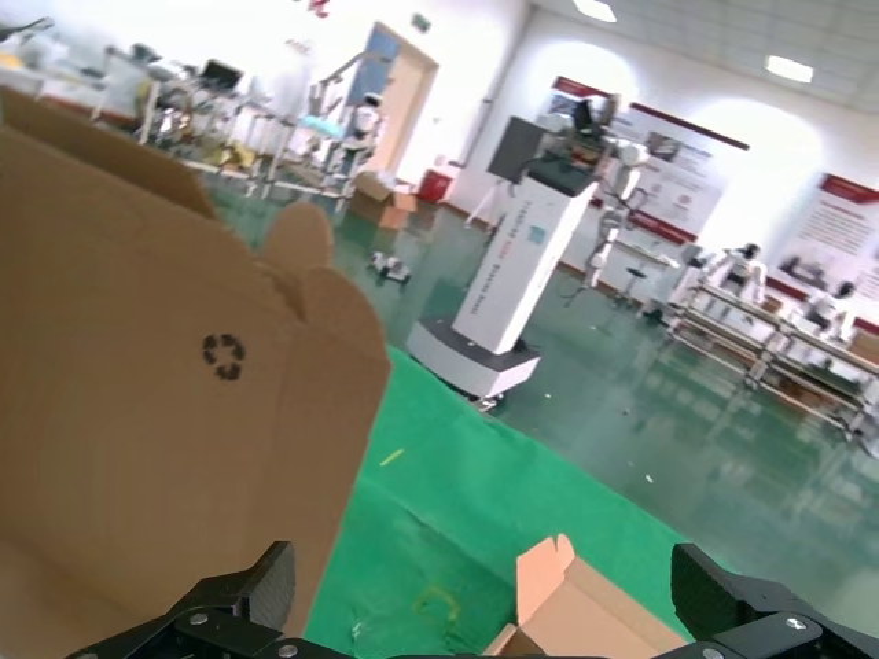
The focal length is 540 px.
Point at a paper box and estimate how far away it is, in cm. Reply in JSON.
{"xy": [377, 202], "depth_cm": 510.4}
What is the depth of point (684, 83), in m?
5.933
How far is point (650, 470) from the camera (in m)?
2.901
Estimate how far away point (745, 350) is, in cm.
563.4
